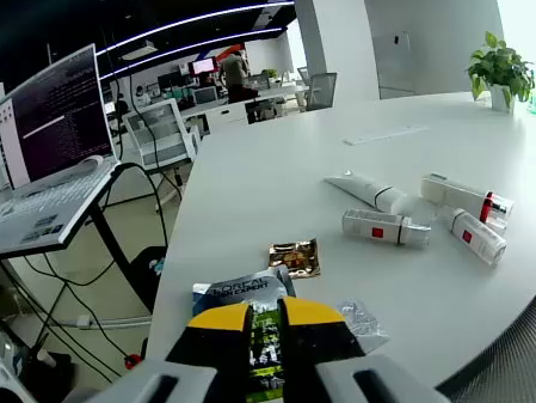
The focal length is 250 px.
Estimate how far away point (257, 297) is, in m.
0.26
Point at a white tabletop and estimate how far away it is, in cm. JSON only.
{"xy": [271, 196], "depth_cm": 47.7}
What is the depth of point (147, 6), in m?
3.31
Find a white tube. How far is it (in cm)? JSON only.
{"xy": [365, 191], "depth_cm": 38.1}
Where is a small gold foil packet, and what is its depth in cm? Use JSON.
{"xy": [295, 256], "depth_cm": 31.2}
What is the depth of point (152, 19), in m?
3.95
